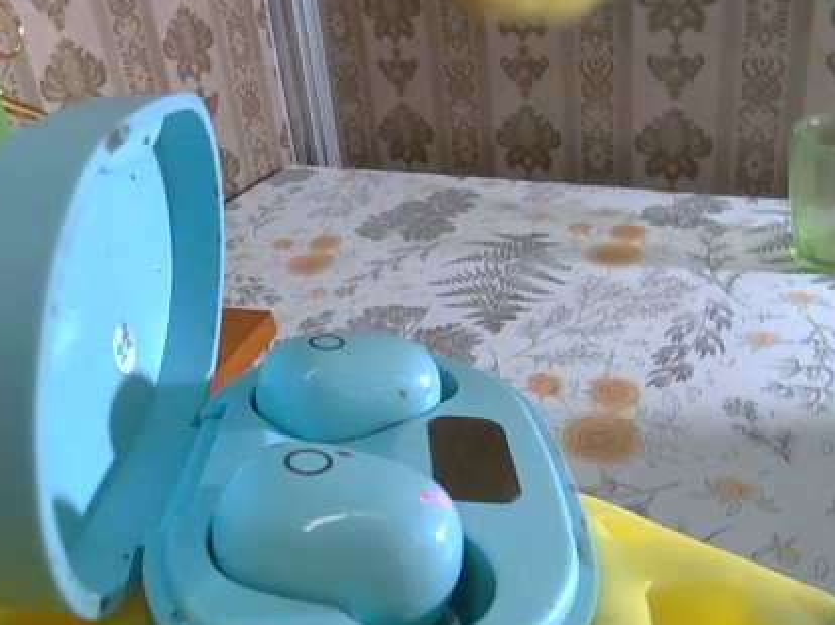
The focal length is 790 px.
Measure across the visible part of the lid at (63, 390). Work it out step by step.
True span ≈ 3.9 cm
Opposite edges: (35, 605), (103, 99)
Span in the image = sqrt((103 - 35)^2 + (605 - 99)^2) = 511 px
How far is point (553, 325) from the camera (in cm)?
51.1
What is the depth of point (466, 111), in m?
0.819
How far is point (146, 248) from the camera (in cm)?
8.9
